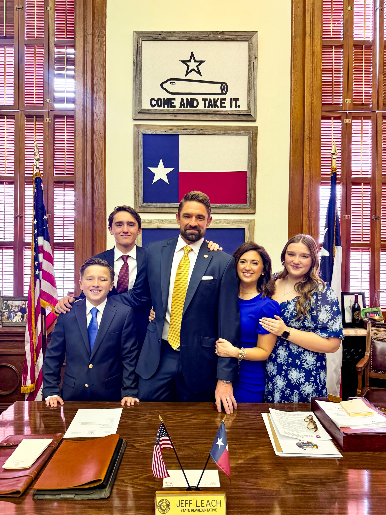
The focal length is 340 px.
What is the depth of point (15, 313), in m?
3.26
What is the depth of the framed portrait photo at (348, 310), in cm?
332.8
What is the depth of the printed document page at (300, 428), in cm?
152.3
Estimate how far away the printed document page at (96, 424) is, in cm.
156.0
